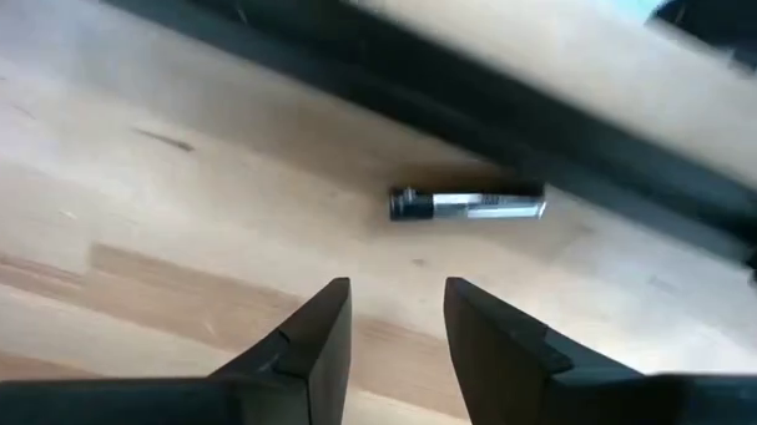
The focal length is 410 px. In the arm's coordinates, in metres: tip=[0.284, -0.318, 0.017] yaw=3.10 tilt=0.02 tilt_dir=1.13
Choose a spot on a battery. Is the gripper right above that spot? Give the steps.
Battery: pixel (414, 205)
Where the gripper would land: (399, 262)
Gap right in the picture ~ 0.003 m
Gap up in the picture ~ 0.021 m
Picture right, in the arm's axes = (cos(yaw), sin(yaw)) = (cos(3.10), sin(3.10)) = (-0.999, 0.042)
Picture up, in the arm's axes = (-sin(yaw), cos(yaw)) = (-0.042, -0.999)
Move = gap right * picture right + gap up * picture up = 0.003 * (-0.999, 0.042) + 0.021 * (-0.042, -0.999) = (-0.004, -0.021) m
Goal = tip + move = (0.284, -0.318) + (-0.004, -0.021) = (0.280, -0.339) m
Length of the move = sqrt((-0.004)**2 + (-0.021)**2) = 0.021 m
Lined up (within 0.02 m)? 0.021 >= 0.02, so no
